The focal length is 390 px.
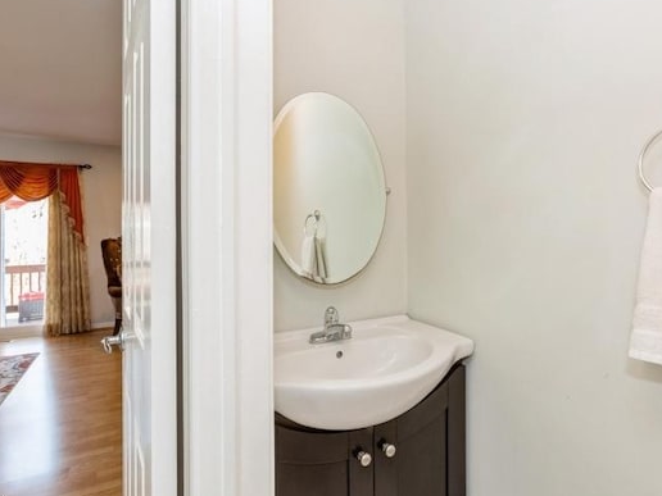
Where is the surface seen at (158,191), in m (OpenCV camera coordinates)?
(-0.24, -0.08, 0.56)

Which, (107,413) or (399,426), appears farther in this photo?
(107,413)

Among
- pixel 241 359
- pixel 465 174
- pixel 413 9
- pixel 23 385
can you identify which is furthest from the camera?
pixel 23 385

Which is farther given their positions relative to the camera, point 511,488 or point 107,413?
point 107,413

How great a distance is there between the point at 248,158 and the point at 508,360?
0.92m

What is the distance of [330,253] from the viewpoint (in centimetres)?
135

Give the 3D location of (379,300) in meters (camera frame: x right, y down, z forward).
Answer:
(0.18, 0.20, 1.46)

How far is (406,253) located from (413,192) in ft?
0.76

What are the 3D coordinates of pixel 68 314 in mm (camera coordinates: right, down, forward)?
(-3209, 815, 4907)

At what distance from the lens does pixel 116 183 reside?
17.3ft

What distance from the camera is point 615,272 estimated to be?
0.84 m

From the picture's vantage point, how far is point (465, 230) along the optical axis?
1.21 meters

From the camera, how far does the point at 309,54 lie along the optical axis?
4.29 ft

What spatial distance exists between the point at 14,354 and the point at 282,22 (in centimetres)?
455

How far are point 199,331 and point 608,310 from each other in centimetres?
86

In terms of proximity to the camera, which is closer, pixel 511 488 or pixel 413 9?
pixel 511 488

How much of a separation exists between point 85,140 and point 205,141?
5.45 m

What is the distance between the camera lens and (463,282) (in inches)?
48.2

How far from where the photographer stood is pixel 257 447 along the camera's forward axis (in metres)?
0.55

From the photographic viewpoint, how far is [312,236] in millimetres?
1326

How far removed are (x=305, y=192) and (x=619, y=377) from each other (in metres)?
0.99

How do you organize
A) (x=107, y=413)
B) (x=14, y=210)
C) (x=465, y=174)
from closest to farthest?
(x=465, y=174), (x=107, y=413), (x=14, y=210)

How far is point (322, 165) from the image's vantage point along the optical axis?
1.35 metres
